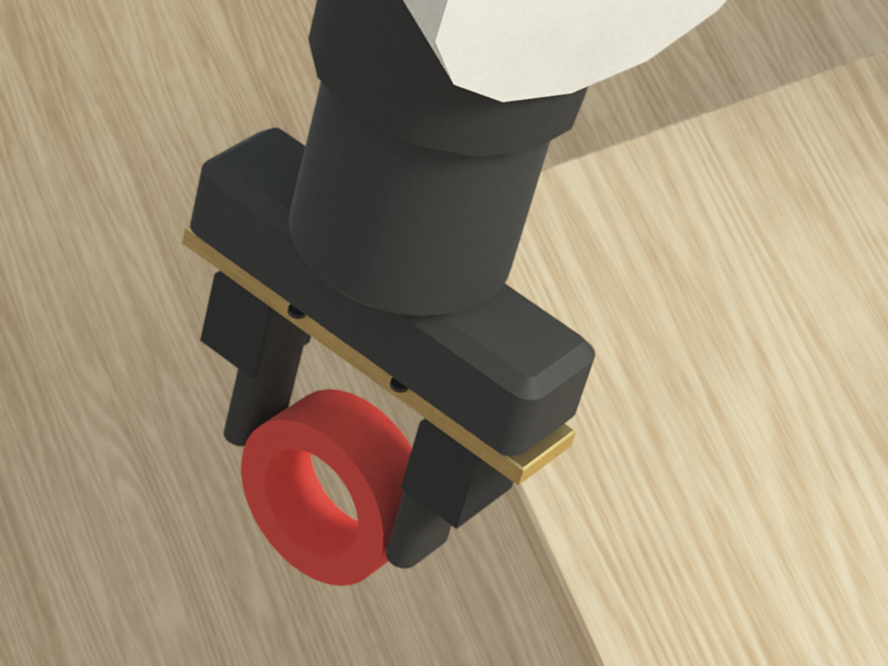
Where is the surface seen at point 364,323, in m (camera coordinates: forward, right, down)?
(0.686, -0.019, -0.002)

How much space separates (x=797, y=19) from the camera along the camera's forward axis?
2113 mm

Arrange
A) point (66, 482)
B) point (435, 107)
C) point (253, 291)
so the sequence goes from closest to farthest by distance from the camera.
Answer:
point (435, 107), point (253, 291), point (66, 482)

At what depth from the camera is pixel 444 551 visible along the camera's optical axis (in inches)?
75.16

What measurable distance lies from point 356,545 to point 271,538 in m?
0.031

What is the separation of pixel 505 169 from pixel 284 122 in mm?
1442

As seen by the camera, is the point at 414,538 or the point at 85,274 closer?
the point at 414,538

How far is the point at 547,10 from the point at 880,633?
1.588 ft

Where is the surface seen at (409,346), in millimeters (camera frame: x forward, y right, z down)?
(679, -8, 3)

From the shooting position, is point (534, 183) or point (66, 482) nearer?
point (534, 183)

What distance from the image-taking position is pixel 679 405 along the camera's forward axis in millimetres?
1065

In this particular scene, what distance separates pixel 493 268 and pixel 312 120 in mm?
55

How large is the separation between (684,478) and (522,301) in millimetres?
378

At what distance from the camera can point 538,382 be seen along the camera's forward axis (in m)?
0.665

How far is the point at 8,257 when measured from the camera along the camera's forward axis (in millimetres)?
2023

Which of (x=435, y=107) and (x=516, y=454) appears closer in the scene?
(x=435, y=107)

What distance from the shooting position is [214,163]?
0.700 m

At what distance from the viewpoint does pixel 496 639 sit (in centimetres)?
187.8

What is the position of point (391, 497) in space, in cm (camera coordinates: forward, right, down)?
(72.4, -1.4, 4.2)

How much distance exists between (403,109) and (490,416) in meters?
0.086

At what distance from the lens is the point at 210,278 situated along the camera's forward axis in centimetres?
201.3

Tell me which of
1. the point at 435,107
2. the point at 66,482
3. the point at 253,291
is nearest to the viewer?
the point at 435,107

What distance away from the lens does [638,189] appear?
111.1cm
